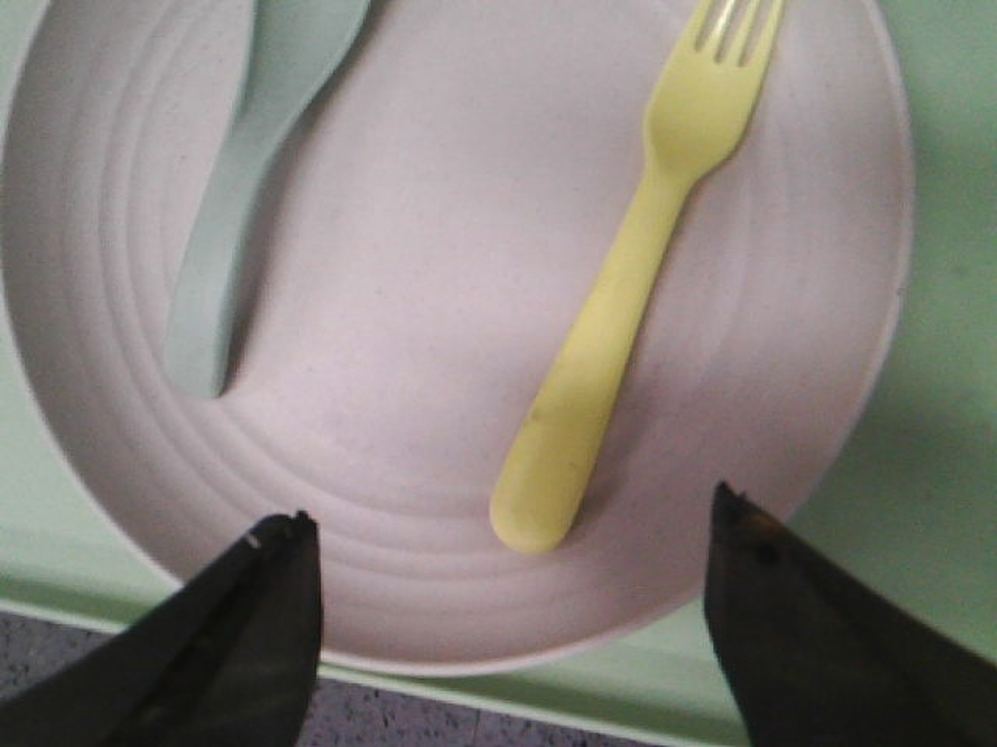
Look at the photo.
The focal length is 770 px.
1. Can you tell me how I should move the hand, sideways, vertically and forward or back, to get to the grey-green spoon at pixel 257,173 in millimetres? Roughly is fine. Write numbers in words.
Left: seventy millimetres, then up: forty-three millimetres, then forward: one hundred twenty-one millimetres.
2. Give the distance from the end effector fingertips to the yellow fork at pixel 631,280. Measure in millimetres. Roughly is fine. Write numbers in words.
One hundred six millimetres.
